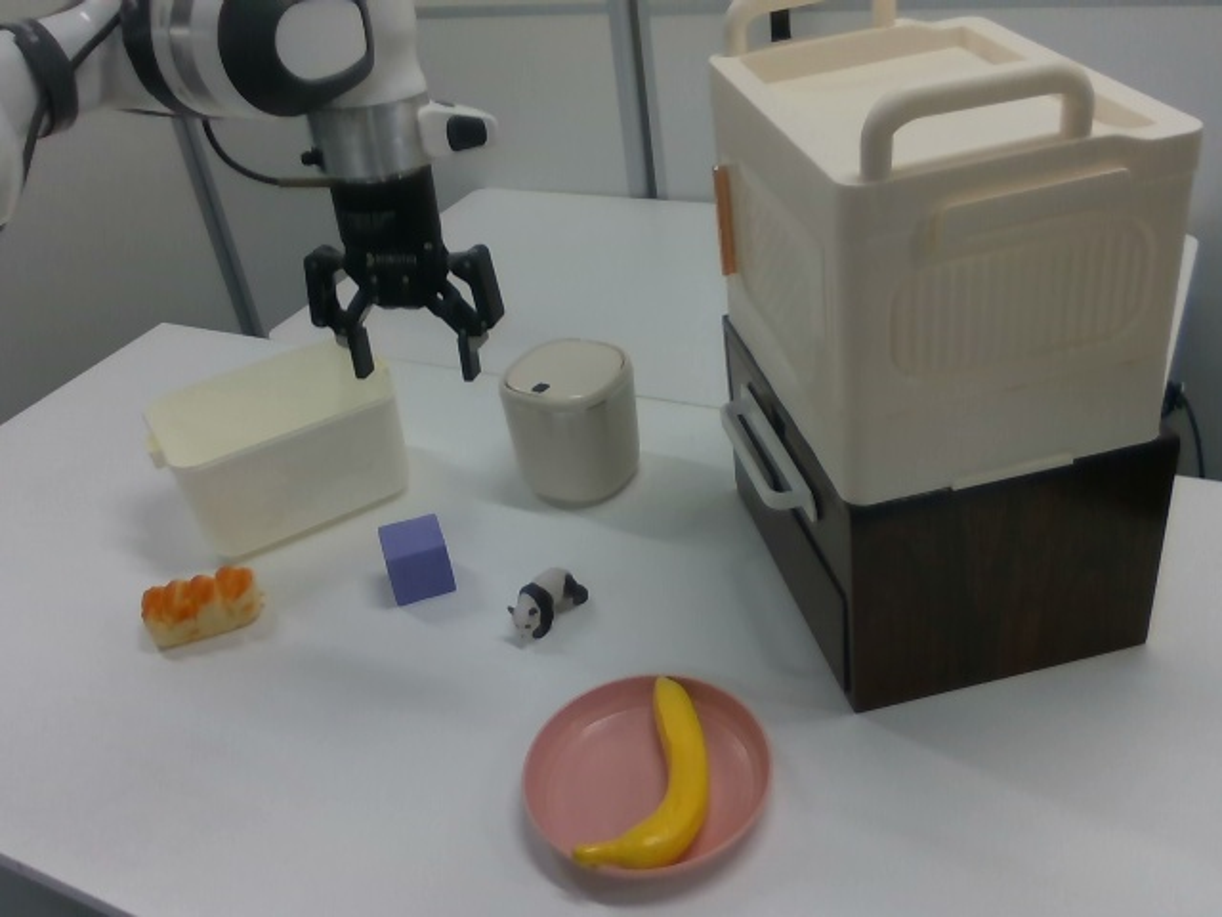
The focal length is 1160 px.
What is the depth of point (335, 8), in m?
0.714
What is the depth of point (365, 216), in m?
0.826
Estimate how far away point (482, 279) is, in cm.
86.1
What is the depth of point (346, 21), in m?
0.724
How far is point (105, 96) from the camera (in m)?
0.740
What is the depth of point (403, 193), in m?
0.825
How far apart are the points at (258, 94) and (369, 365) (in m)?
0.274
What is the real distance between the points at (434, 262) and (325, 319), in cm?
10.9
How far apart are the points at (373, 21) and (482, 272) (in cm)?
18.9
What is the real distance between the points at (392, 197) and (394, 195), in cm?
0.2
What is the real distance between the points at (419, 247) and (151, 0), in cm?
23.7
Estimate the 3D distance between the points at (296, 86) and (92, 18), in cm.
14.2
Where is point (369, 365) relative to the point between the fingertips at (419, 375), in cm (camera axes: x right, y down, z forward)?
-4.2, -0.8, 1.1
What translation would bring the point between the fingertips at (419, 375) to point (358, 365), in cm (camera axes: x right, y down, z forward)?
-4.8, -0.7, -0.3
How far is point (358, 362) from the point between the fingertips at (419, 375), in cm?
4.9
